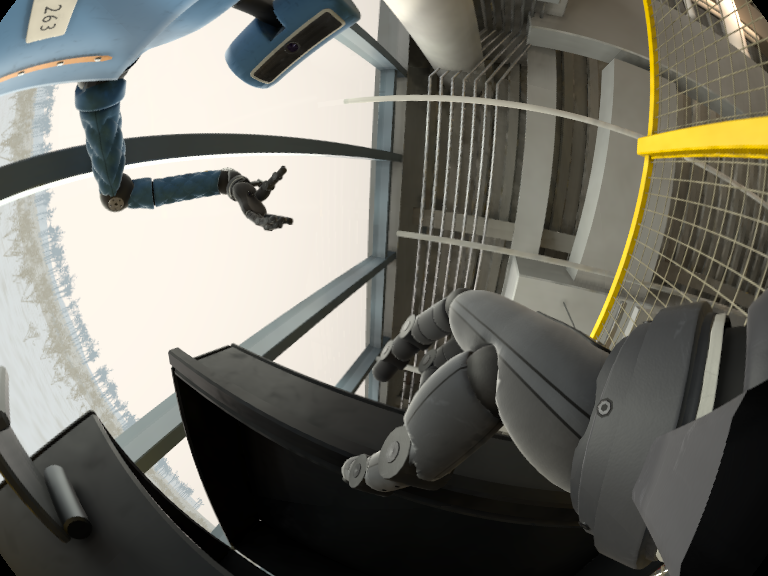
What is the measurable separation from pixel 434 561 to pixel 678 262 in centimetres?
395.3

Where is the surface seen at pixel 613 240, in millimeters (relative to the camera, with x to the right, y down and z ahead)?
(1672, -346, 1554)

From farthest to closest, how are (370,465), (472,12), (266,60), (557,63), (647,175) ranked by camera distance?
(557,63)
(472,12)
(647,175)
(266,60)
(370,465)

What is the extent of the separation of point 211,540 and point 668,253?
13.722 ft

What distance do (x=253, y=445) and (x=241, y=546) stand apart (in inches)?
8.81

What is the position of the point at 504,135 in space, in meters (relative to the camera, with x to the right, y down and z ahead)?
(1.288, -1.630, 2.517)

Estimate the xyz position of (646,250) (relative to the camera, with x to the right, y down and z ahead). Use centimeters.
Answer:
(197.4, -28.2, 145.2)

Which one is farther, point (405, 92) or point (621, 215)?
point (405, 92)

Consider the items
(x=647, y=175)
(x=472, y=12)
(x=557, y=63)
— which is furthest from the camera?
(x=557, y=63)

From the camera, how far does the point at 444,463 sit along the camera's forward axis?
0.266 feet

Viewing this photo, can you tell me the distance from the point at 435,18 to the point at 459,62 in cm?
70.8

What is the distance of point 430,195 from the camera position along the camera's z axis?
3026 millimetres

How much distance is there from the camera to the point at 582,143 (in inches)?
86.51

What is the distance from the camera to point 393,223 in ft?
8.11

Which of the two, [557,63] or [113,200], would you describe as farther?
[557,63]

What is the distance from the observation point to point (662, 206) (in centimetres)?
127.8

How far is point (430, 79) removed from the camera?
5.927ft

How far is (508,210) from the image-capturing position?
2.75 meters

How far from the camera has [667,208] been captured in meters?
1.26

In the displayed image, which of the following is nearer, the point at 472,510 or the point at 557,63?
the point at 472,510

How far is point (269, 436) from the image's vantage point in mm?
164

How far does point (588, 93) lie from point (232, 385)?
354.8 centimetres

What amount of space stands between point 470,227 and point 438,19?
191.9 centimetres
